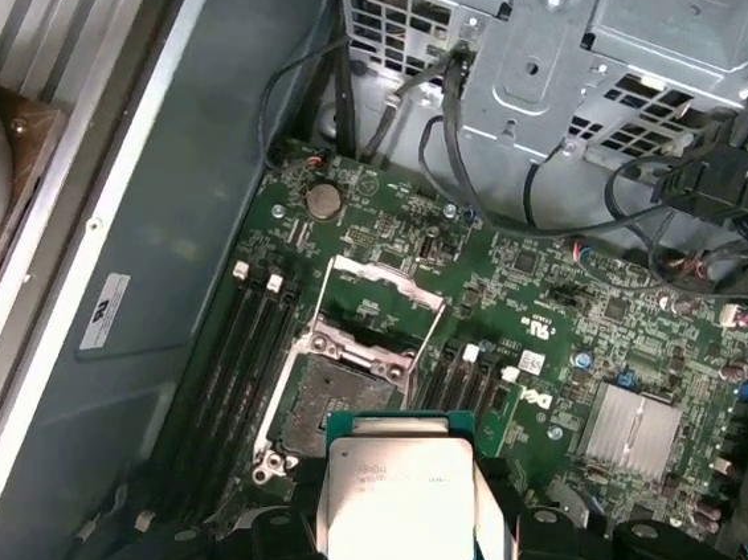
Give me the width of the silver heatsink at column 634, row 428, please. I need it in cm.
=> about 4.6 cm
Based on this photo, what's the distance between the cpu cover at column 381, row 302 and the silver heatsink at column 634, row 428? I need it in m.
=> about 0.157 m
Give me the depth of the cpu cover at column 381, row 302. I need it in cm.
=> about 30.6 cm
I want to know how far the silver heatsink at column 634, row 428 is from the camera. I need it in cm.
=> about 29.0 cm
